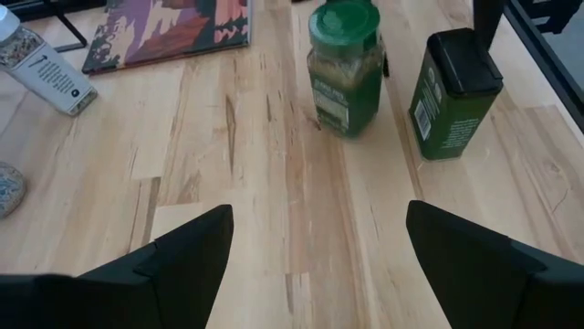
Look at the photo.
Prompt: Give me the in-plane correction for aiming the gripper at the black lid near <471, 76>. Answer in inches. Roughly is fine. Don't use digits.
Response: Four inches to the right; two inches up.

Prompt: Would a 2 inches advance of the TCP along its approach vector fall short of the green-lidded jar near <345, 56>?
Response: Yep.

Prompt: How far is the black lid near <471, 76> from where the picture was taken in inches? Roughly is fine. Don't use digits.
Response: Seven inches.

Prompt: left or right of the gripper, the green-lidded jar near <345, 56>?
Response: Right.

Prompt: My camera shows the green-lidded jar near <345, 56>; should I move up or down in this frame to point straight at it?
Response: Up.

